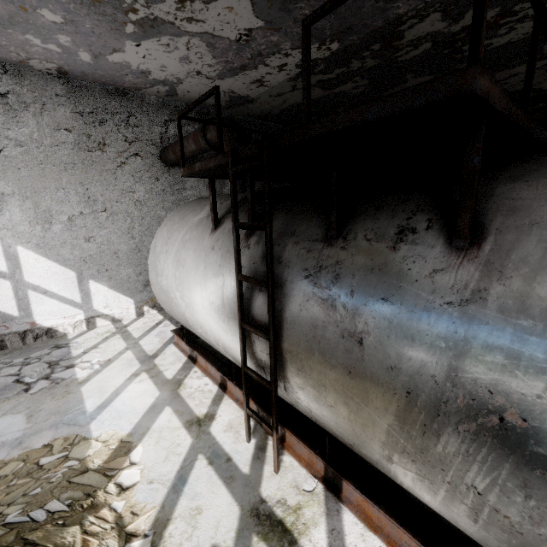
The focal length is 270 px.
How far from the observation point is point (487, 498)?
1.68 metres

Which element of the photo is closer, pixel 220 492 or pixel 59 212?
pixel 220 492

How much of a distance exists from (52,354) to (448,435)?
8.35 metres

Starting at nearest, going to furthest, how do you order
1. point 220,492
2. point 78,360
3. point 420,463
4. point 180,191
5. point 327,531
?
point 420,463, point 327,531, point 220,492, point 78,360, point 180,191

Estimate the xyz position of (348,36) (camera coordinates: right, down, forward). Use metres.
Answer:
(1.60, -5.07, 5.84)

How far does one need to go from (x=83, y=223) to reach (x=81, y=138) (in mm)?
2295

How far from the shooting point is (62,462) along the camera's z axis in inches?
147

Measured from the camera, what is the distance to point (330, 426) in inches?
114

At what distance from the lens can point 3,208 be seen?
6.75 m

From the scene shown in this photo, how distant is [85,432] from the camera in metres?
4.34

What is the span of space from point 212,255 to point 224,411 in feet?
8.79

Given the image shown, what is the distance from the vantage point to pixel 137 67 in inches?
267

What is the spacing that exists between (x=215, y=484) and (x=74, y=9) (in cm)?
797

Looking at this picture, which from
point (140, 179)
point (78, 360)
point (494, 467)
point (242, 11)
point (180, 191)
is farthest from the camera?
point (180, 191)

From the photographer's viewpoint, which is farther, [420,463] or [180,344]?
[180,344]

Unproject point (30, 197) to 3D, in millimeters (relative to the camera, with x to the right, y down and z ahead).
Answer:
(-6248, -1943, 7027)

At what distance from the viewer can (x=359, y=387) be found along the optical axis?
2.25 metres

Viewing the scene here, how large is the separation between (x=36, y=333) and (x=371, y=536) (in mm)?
8936

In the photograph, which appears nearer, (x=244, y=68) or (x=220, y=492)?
(x=220, y=492)

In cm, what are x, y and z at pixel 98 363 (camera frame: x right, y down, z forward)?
(-404, 208, 632)

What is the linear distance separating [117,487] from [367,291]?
3899 mm

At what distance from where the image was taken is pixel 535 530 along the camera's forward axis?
4.98 ft

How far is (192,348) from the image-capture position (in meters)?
6.14
